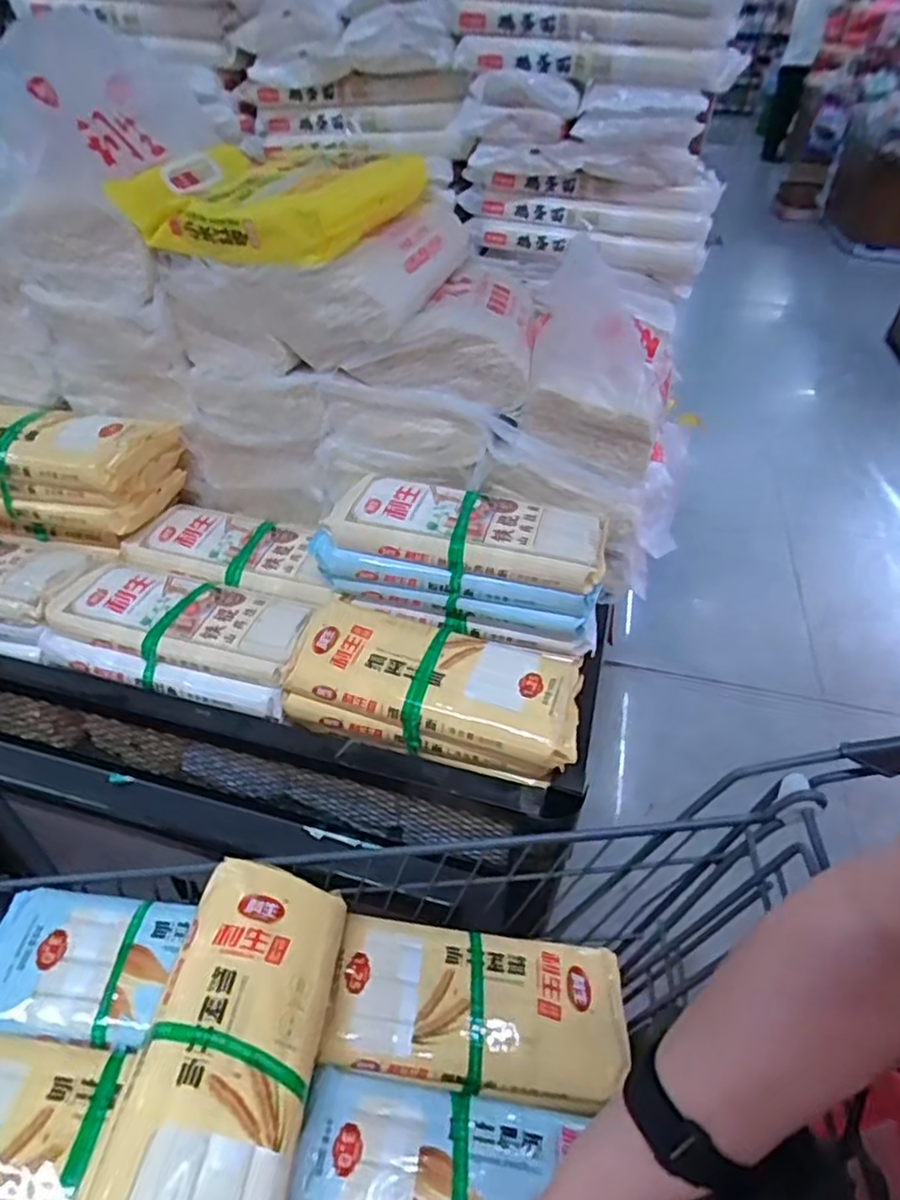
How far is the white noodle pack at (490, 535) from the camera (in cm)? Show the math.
Edge pixels: (332, 508), (605, 559)
Physical size ≈ 26.9 cm
Size in pixels = √((605 − 332)² + (559 − 508)²) = 278 px
Focal length ≈ 670 px
Distance from the camera = focal length × physical size / size in pixels = 670 × 26.9 / 278 = 64.8 cm
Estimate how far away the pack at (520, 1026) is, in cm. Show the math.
Edge pixels: (333, 983), (628, 1040)
Physical size ≈ 25.6 cm
Size in pixels = √((628 − 333)² + (1040 − 983)²) = 300 px
Distance from the camera = focal length × physical size / size in pixels = 670 × 25.6 / 300 = 57.2 cm
